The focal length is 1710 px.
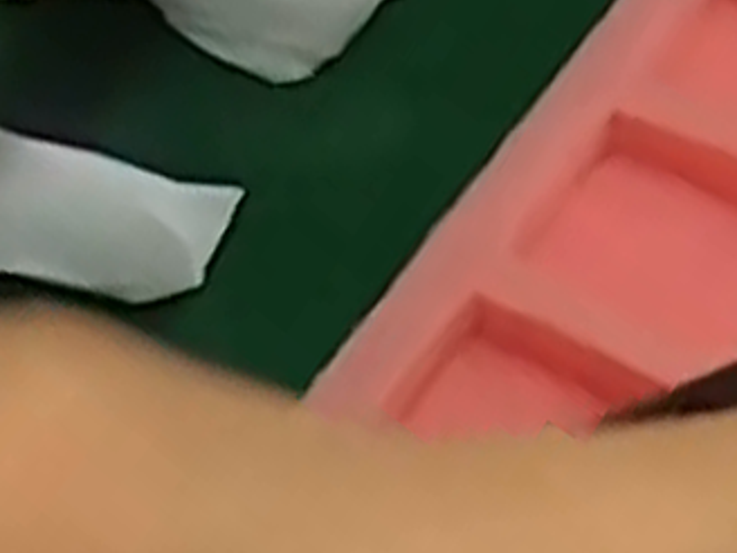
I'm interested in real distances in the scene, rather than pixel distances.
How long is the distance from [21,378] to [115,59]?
0.369 metres

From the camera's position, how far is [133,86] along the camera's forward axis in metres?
0.593

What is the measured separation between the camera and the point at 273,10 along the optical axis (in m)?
0.564

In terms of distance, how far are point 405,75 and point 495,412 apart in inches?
6.75

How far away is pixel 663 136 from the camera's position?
51.8 cm

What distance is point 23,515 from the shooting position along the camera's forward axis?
0.231m

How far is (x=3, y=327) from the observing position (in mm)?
255

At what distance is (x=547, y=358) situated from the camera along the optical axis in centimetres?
47.9

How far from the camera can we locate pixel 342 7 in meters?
0.562

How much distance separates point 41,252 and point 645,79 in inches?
7.54

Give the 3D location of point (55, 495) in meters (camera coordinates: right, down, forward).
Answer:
(-0.043, 0.030, 0.234)

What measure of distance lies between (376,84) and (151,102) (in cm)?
8.0

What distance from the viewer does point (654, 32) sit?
54.6 centimetres

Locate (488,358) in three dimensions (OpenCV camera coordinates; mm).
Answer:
(34, 23, 484)

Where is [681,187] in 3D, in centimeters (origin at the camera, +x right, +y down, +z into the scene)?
(9.5, -2.7, 52.1)

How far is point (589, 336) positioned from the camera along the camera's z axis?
1.550ft

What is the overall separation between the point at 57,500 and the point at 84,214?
26.9 centimetres
